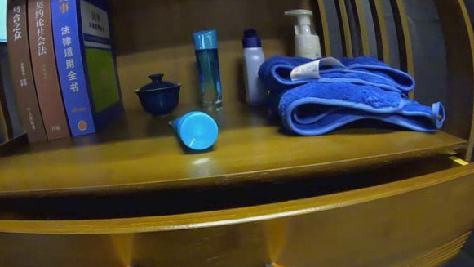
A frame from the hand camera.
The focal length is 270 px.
How wide is the blue cylinder from the gripper's point of view in cm?
roughly 3.2 centimeters
What's the distance from my viewpoint to the pump bottle at (304, 33) in cm?
roughly 37.5 centimeters
Say the depth of the countertop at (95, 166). (Unit: cm)
roughly 21.5 centimeters
Estimate depth: the folded blue towel. (Unit: cm)
roughly 20.4 centimeters
Between the lidded dark teacup and the wooden drawer, which is further from where the shot was taken?
the lidded dark teacup
